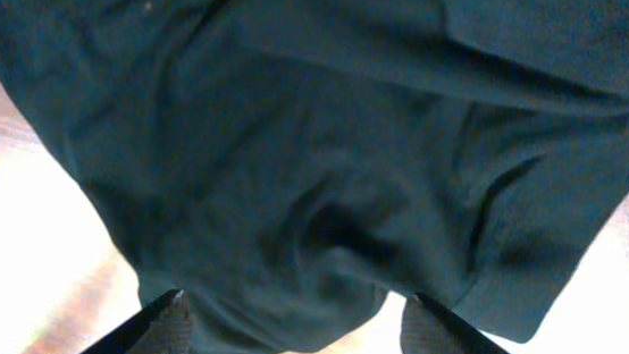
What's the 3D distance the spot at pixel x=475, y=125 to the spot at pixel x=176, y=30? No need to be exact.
About 21 cm.

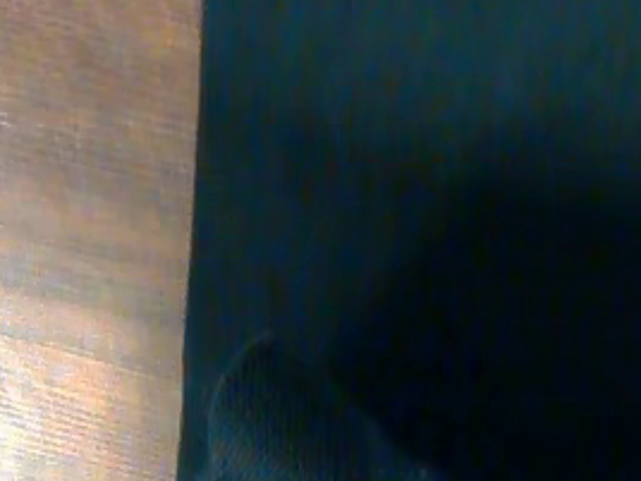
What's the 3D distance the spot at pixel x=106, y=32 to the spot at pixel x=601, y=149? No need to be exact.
About 10 cm.

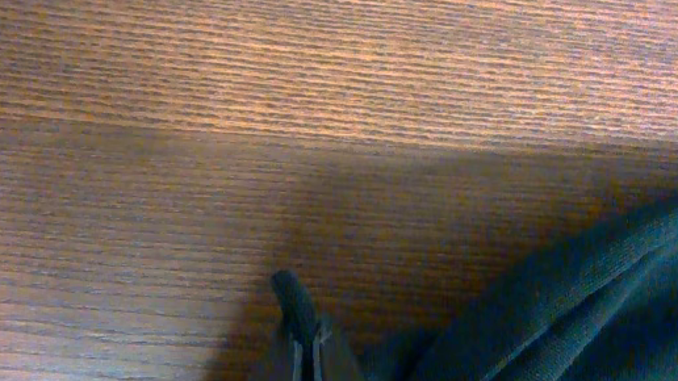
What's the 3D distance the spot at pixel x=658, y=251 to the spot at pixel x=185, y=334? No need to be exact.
About 17 cm.

